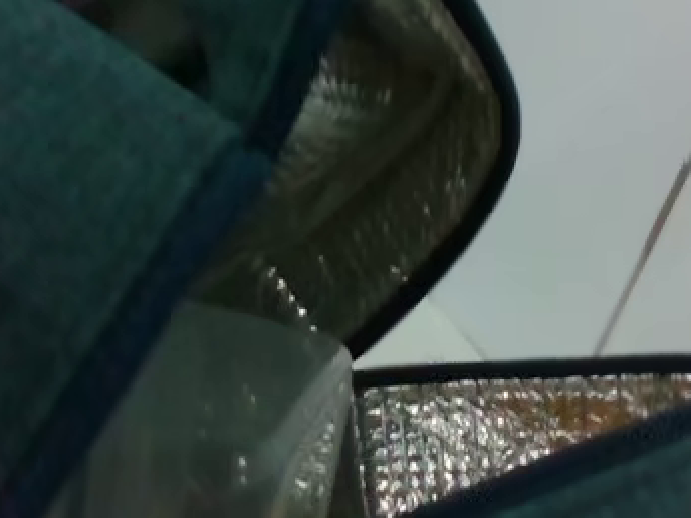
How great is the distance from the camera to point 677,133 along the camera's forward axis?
49.4 cm

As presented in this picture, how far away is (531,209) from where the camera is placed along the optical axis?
57.2 cm

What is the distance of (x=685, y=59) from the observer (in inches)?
19.50

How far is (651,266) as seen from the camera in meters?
0.497

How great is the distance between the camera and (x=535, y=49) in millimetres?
592
